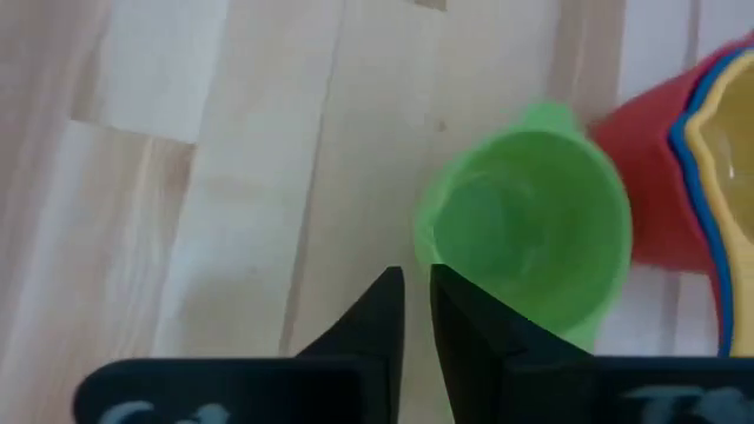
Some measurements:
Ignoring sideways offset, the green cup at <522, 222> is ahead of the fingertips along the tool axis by 5 centimeters.
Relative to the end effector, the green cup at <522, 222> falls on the right.
